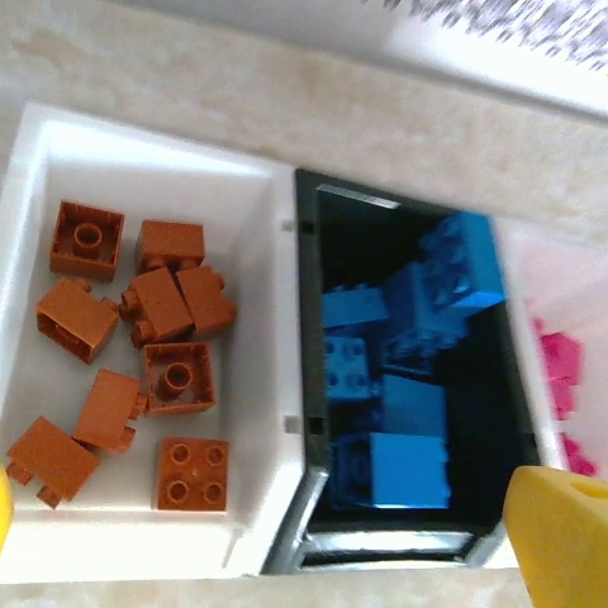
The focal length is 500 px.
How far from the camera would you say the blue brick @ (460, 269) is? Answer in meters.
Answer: Maybe 0.246 meters.
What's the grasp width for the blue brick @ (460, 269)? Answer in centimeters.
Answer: The blue brick @ (460, 269): about 3.6 centimeters.
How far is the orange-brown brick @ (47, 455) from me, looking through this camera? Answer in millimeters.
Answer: 198 millimeters or so.
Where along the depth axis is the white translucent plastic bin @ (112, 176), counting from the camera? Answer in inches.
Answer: I'd estimate 9.0 inches.
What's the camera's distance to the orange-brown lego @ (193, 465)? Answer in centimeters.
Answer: It's about 22.6 centimeters away.
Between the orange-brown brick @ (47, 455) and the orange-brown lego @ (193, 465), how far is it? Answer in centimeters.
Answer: Looks like 6.3 centimeters.
